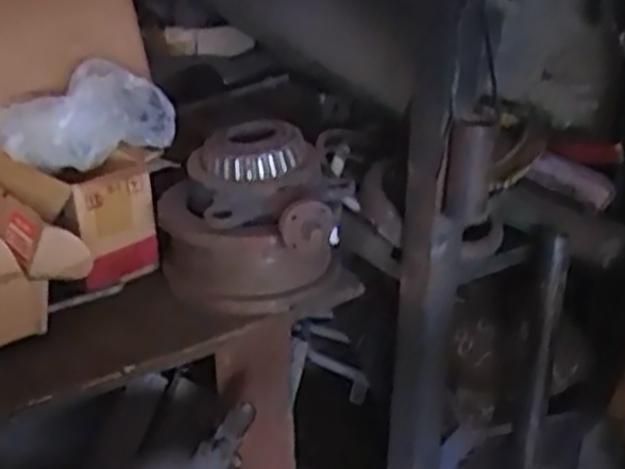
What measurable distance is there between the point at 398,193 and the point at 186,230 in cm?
36.2

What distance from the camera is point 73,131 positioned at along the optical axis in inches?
41.09

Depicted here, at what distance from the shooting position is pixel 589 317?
3.706 ft

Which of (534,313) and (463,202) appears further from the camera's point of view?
(534,313)

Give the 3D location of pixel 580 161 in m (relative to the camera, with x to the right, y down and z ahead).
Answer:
(0.384, -0.105, 1.200)

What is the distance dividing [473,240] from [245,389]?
35.8 cm

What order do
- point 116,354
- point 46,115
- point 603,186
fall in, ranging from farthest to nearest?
1. point 603,186
2. point 46,115
3. point 116,354

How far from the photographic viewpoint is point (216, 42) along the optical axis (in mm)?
1610

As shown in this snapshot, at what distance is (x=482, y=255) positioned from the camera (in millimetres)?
1038

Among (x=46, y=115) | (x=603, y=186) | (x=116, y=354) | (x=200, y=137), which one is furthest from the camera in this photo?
(x=200, y=137)

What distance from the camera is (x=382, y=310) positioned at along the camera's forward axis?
4.525 ft

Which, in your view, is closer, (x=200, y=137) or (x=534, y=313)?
(x=534, y=313)

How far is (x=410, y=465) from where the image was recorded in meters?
1.163

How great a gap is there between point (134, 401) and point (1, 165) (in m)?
0.387

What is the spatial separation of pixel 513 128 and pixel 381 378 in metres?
0.467

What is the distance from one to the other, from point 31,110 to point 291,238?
0.376 meters

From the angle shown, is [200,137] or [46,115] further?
[200,137]

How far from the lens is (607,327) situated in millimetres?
1116

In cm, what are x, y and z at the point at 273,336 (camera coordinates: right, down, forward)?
(-4.9, 12.8, 107.0)

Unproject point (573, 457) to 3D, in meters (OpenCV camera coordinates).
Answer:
(0.441, 0.378, 1.431)

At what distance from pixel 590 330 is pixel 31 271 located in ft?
2.359

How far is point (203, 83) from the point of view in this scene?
1473 millimetres

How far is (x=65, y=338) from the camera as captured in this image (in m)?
0.898
